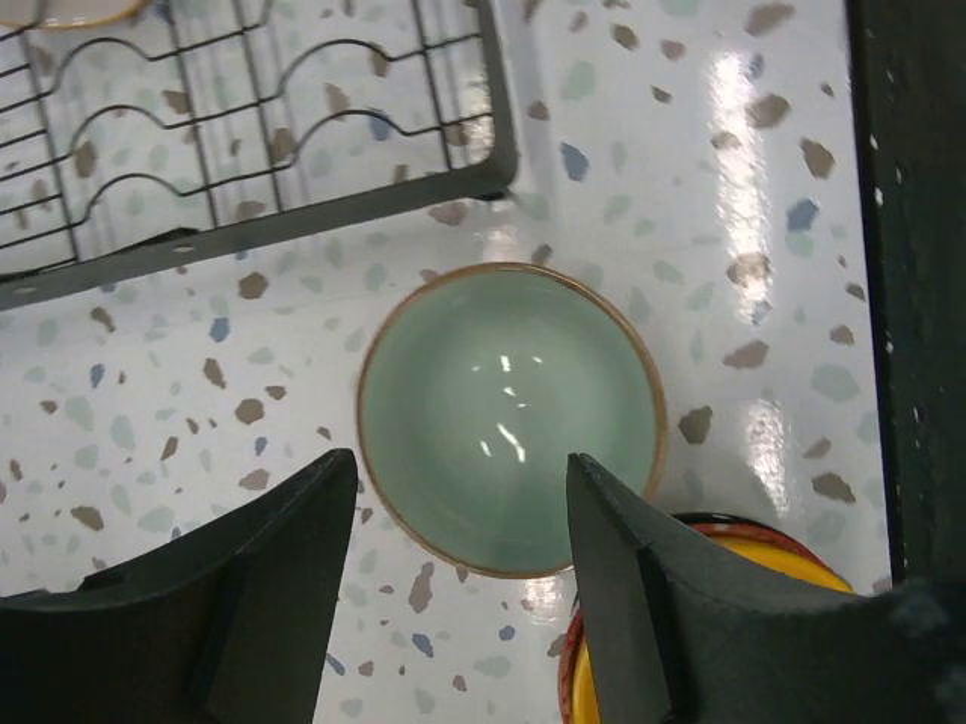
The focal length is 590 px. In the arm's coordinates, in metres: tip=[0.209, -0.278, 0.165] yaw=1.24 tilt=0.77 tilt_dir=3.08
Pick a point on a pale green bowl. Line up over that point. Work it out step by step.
Pale green bowl: pixel (504, 370)
Going straight down, the gripper lands at: (533, 399)
Error right in the picture ≈ -0.012 m
Error up in the picture ≈ 0.012 m
Picture right, in the arm's axes = (cos(yaw), sin(yaw)) = (cos(1.24), sin(1.24)) = (0.325, 0.946)
Picture up, in the arm's axes = (-sin(yaw), cos(yaw)) = (-0.946, 0.325)
Move = error right · picture right + error up · picture up = -0.012 · (0.325, 0.946) + 0.012 · (-0.946, 0.325) = (-0.015, -0.007) m
Goal = tip + move = (0.209, -0.278) + (-0.015, -0.007) = (0.194, -0.285) m
Distance to move = √((-0.015)² + (-0.007)²) = 0.017 m
Already lined up (within 0.02 m)? 0.017 < 0.02, so yes
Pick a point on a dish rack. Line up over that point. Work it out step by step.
Dish rack: pixel (183, 134)
Going straight down, the gripper lands at: (533, 399)
Error right in the picture ≈ -0.207 m
Error up in the picture ≈ 0.134 m
Picture right, in the arm's axes = (cos(yaw), sin(yaw)) = (cos(1.24), sin(1.24)) = (0.325, 0.946)
Picture up, in the arm's axes = (-sin(yaw), cos(yaw)) = (-0.946, 0.325)
Move = error right · picture right + error up · picture up = -0.207 · (0.325, 0.946) + 0.134 · (-0.946, 0.325) = (-0.194, -0.152) m
Goal = tip + move = (0.209, -0.278) + (-0.194, -0.152) = (0.015, -0.430) m
Distance to move = √((-0.194)² + (-0.152)²) = 0.246 m
Already lined up (within 0.02 m)? 0.246 ≥ 0.02, so no
